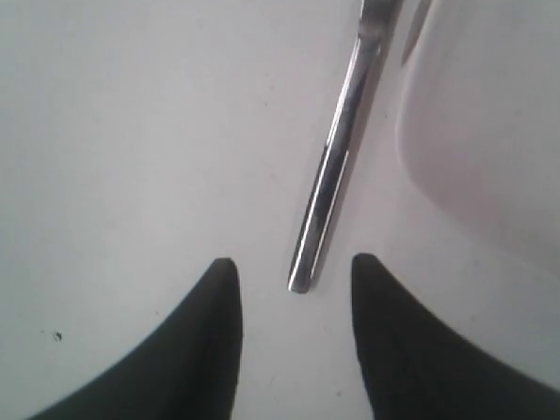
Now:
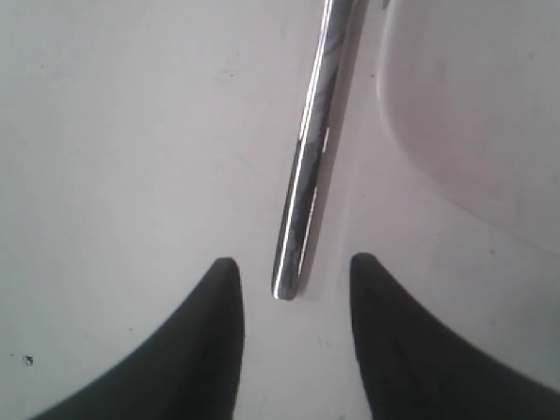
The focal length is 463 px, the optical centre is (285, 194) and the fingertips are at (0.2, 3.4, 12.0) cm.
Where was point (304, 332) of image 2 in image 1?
[313, 321]
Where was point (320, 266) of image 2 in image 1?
[331, 265]
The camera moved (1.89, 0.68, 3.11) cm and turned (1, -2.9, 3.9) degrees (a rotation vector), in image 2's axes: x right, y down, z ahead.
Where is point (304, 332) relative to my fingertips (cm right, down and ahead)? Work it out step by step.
In image 1: (313, 321)
Lens distortion: small
Without the rotation = (313, 321) rotated by (-1, 2.9, -3.9) degrees = (346, 327)
Parallax in x = 346 - 304 = 42 px
Pixels from centre = 346 - 285 = 61 px
Depth = (focal length · move right - pixels from centre · move ahead) / parallax = (463 · 1.89 - 61 · 3.11) / 42 = (875.07 - 189.71) / 42 = 685.36 / 42 = 16.3 cm
Right of the camera = (x - centre x) · depth / focal length = (304 - 285) · 16.3 / 463 = 0.7 cm
Down from the camera = (y - centre y) · depth / focal length = (332 - 194) · 16.3 / 463 = 4.9 cm
Offset = (right, down, depth) - fingertips = (0.7, 4.9, 16.3) - (0.2, 3.4, 12.0) = (0.5, 1.5, 4.3) cm
Between the fingers? no
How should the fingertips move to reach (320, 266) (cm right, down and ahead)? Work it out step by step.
In image 1: (331, 265)
Lens distortion: small
Without the rotation = (331, 265) rotated by (-1, 2.9, -3.9) degrees = (360, 270)
Parallax in x = 360 - 320 = 40 px
Pixels from centre = 360 - 285 = 75 px
Depth = (focal length · move right - pixels from centre · move ahead) / parallax = (463 · 1.89 - 75 · 3.11) / 40 = (875.07 - 233.25) / 40 = 641.82 / 40 = 16.0 cm
Right of the camera = (x - centre x) · depth / focal length = (320 - 285) · 16.0 / 463 = 1.2 cm
Down from the camera = (y - centre y) · depth / focal length = (266 - 194) · 16.0 / 463 = 2.5 cm
Offset = (right, down, depth) - fingertips = (1.2, 2.5, 16.0) - (0.2, 3.4, 12.0) = (1.0, -0.9, 4.0) cm
Between the fingers? no
